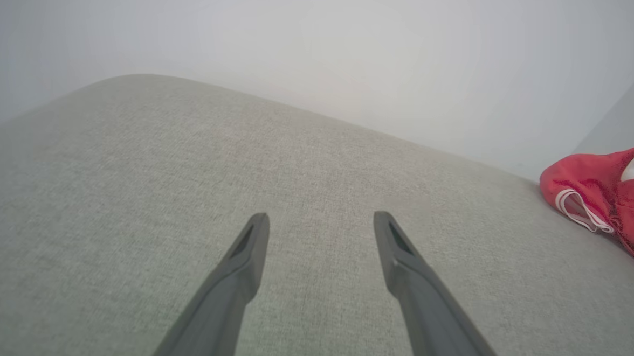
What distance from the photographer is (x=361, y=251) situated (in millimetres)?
210

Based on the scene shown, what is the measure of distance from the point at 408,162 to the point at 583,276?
0.226 meters

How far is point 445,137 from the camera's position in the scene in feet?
2.128

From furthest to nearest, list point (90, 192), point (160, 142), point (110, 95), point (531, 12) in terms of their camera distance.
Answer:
point (531, 12) → point (110, 95) → point (160, 142) → point (90, 192)

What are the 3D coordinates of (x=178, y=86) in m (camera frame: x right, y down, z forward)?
(-0.208, -0.138, 0.409)

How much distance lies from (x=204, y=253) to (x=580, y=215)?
0.466 meters

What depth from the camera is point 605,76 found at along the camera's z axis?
538 mm

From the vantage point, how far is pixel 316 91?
618 millimetres

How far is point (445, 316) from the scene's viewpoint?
0.200 ft

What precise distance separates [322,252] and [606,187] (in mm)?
419

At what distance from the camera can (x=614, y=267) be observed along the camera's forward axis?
10.84 inches

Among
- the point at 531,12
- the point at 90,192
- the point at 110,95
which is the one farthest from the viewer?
the point at 531,12

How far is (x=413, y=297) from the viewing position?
6.9 cm

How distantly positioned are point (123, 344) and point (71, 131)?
0.235m

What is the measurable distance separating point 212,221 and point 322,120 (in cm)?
26.1

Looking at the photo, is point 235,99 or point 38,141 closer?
point 38,141

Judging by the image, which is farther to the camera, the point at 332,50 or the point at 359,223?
the point at 332,50

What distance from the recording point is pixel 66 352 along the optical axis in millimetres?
127

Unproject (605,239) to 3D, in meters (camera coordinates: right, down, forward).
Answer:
(0.393, 0.083, 0.322)

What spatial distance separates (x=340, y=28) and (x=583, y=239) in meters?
0.534

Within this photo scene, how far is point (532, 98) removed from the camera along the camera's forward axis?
580mm

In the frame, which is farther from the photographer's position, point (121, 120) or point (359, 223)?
point (121, 120)

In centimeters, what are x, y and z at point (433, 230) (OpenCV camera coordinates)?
(11.2, 5.1, 24.8)
